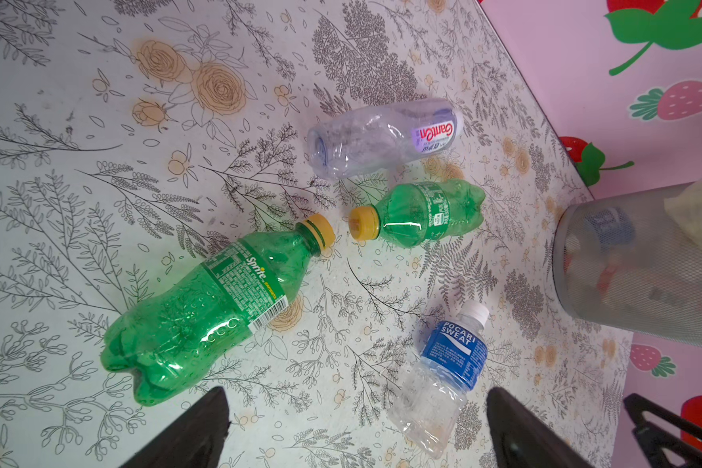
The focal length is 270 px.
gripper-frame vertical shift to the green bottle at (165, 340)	Down by 3 cm
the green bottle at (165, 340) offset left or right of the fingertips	Left by 11 cm
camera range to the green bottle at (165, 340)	16 cm
